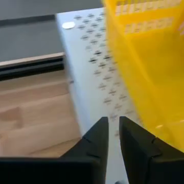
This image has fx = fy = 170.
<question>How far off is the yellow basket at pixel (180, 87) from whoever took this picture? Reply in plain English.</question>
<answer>The picture puts the yellow basket at pixel (180, 87) at a depth of 6.9 in.</answer>
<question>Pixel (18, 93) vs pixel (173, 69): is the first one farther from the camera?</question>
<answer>Yes</answer>
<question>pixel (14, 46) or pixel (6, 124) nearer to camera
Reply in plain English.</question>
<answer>Comparing pixel (14, 46) with pixel (6, 124), the nearer to the camera is pixel (6, 124).</answer>
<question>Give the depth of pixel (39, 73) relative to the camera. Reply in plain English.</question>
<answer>The camera's distance to pixel (39, 73) comes out to 12.4 in.</answer>
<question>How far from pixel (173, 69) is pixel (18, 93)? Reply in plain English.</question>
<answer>Measured point to point, pixel (18, 93) and pixel (173, 69) are 9.9 in apart.</answer>
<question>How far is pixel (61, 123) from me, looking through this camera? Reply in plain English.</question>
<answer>Measured from the camera, pixel (61, 123) is 11.0 in away.</answer>
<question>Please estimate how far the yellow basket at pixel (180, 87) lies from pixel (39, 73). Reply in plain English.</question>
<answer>A string stretched from the yellow basket at pixel (180, 87) to pixel (39, 73) would measure 9.5 in.</answer>
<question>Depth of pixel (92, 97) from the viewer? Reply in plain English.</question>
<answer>In this image, the depth of pixel (92, 97) is roughly 6.1 in.</answer>
